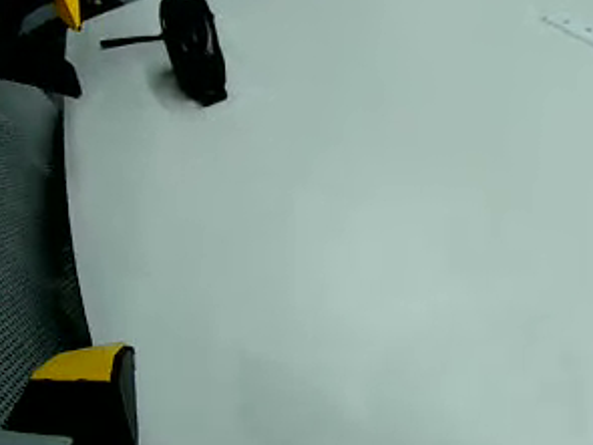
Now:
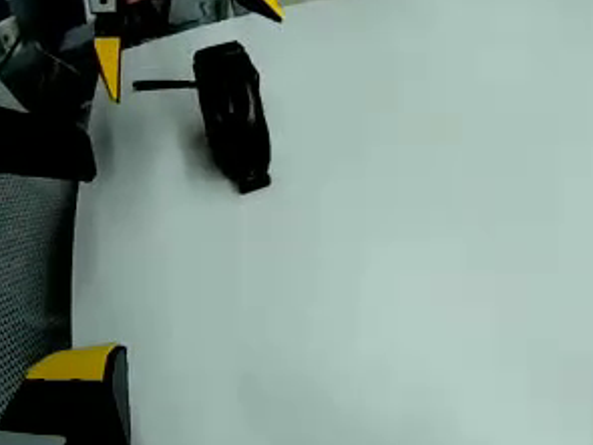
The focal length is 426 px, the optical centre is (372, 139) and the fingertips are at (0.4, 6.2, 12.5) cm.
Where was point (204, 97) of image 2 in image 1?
[169, 34]
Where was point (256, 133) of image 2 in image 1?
[214, 62]
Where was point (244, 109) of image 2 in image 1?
[204, 41]
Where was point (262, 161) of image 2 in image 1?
[220, 83]
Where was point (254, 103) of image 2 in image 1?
[211, 38]
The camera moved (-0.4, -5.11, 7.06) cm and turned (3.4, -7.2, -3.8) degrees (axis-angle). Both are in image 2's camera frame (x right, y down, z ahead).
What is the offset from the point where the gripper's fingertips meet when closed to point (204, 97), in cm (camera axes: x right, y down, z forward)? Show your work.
Same point in image 1: (169, 34)
Lens distortion: too large to triangulate
Depth by eye ≈ 30.6 cm
Right of the camera ≈ -12.8 cm
Down from the camera ≈ -3.2 cm
From the fingertips = (right, down, depth) - fingertips = (-12.8, -3.2, 30.6) - (0.4, 6.2, 12.5) = (-13.2, -9.4, 18.1) cm
Between the fingers? no
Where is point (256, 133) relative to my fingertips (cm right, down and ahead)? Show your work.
Same point in image 1: (214, 62)
Lens distortion: too large to triangulate
Depth by eye ≈ 29.7 cm
Right of the camera ≈ -8.3 cm
Down from the camera ≈ -0.4 cm
From the fingertips = (right, down, depth) - fingertips = (-8.3, -0.4, 29.7) - (0.4, 6.2, 12.5) = (-8.7, -6.6, 17.2) cm
Between the fingers? no
